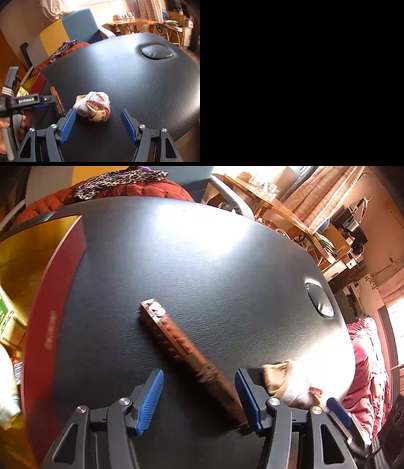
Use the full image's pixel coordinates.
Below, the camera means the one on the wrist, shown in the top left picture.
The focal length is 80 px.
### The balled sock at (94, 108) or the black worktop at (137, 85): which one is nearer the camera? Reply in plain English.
Closer: the balled sock

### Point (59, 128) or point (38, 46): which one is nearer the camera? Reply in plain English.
Closer: point (59, 128)

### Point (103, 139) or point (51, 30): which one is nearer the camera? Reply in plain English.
Closer: point (103, 139)

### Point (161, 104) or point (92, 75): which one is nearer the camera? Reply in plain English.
Closer: point (161, 104)

